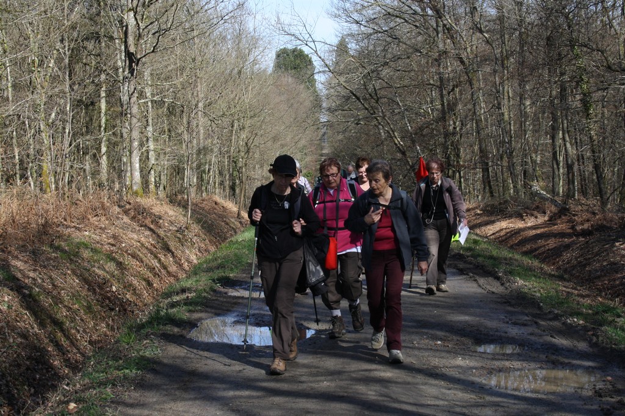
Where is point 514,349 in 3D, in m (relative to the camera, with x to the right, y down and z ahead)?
(2.25, 1.57, 6.98)

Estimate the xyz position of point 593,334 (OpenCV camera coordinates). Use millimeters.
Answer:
(3302, 1484, 7379)

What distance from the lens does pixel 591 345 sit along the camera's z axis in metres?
7.04

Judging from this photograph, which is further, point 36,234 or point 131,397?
point 36,234

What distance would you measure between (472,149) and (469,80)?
6517mm

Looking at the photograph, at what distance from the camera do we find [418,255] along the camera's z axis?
6805 millimetres

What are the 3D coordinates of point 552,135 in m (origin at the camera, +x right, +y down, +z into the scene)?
(9.15, -2.75, 24.00)

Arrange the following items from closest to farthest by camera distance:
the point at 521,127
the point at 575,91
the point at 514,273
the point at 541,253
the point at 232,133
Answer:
the point at 514,273
the point at 541,253
the point at 575,91
the point at 521,127
the point at 232,133

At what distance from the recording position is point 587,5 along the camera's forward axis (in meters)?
13.8

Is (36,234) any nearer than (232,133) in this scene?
Yes

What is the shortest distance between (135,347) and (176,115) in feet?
82.8

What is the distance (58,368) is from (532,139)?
28874mm

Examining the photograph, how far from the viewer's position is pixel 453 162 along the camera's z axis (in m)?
27.3

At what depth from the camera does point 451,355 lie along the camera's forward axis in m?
6.80

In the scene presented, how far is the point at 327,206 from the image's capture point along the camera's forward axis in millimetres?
7918

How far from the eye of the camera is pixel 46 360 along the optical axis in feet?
24.0

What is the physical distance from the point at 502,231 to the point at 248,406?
51.9 ft

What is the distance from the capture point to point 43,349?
7.39 metres

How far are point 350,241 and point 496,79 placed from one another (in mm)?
20547

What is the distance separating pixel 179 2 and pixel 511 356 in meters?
13.3

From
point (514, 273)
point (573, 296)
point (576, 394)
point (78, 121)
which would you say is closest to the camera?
point (576, 394)

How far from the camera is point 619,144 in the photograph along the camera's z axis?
62.3ft

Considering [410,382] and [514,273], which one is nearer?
[410,382]
